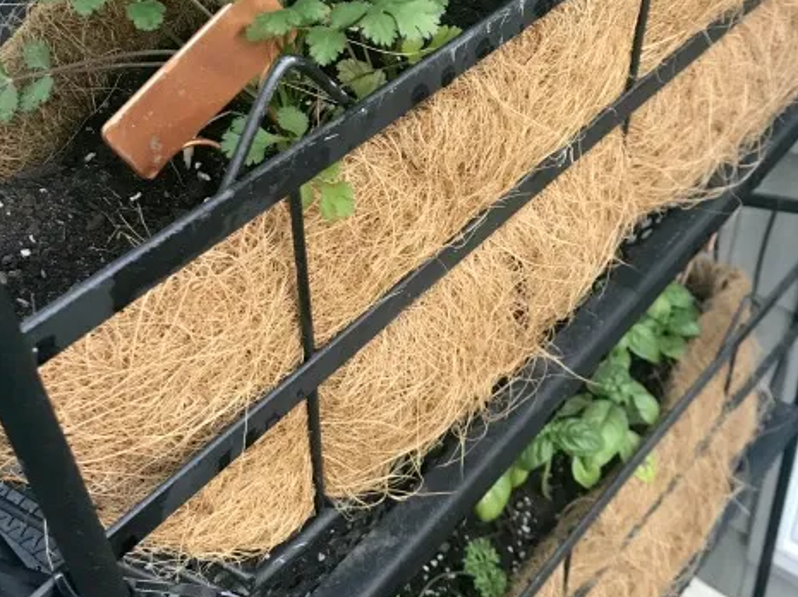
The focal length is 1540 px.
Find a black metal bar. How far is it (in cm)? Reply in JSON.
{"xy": [306, 345], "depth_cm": 71.7}
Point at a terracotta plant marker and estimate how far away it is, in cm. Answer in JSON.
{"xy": [193, 86], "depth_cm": 69.9}
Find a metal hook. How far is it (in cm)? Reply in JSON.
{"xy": [266, 102], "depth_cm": 64.9}
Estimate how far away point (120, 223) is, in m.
0.72
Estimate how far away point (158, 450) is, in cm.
68.3
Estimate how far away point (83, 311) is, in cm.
58.0
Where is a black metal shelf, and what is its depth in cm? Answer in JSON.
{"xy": [486, 457], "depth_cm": 88.7}
